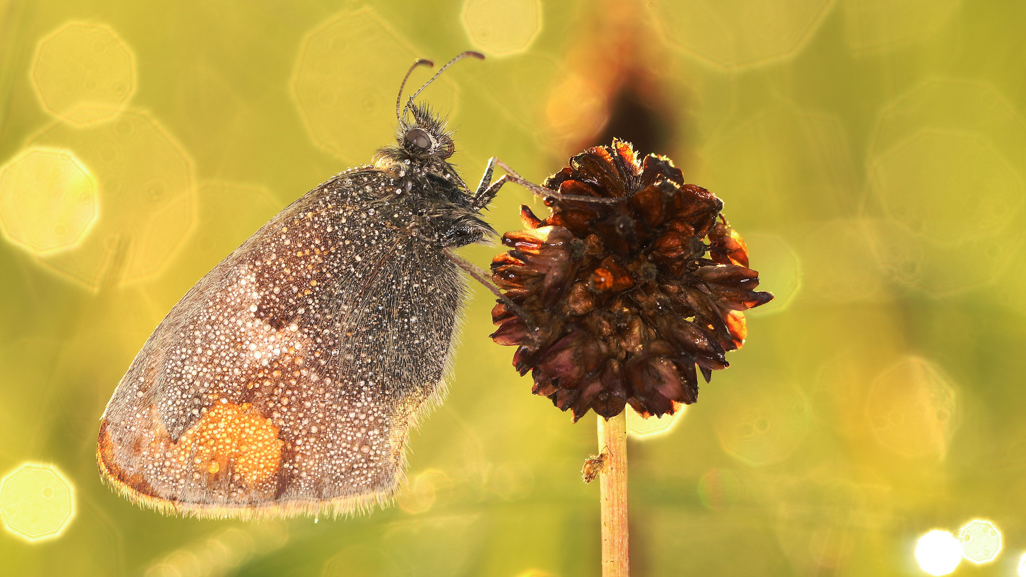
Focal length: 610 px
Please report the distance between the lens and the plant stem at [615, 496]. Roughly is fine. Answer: 3 centimeters
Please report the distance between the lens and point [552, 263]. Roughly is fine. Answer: 3 centimeters
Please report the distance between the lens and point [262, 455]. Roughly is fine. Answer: 4 centimeters
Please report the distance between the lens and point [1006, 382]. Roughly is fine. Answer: 4 centimeters
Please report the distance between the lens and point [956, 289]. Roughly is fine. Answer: 4 centimeters
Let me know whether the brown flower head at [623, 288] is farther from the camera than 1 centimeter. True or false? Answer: true
